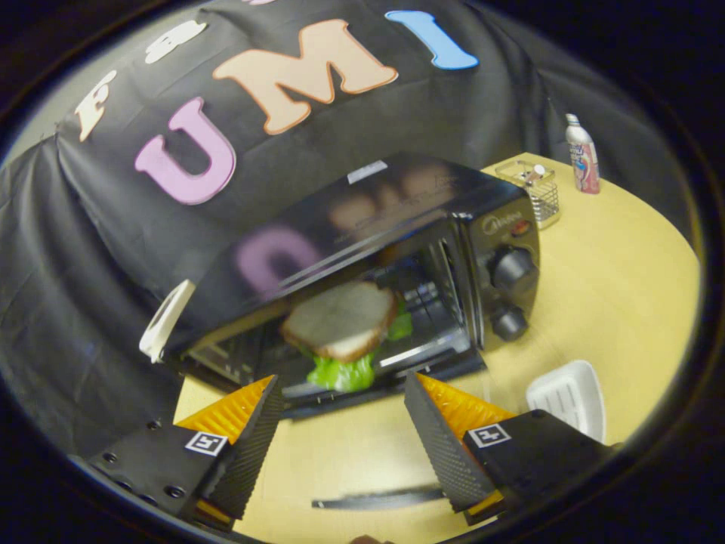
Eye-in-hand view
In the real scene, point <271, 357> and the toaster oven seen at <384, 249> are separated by twenty-four centimetres, point to point.
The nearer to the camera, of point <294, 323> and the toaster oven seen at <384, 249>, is the toaster oven seen at <384, 249>.
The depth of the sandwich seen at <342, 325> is twenty-three centimetres.
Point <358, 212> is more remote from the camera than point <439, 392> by eight centimetres.
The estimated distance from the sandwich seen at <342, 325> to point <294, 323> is six centimetres.
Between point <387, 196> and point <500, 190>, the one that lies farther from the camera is point <387, 196>.
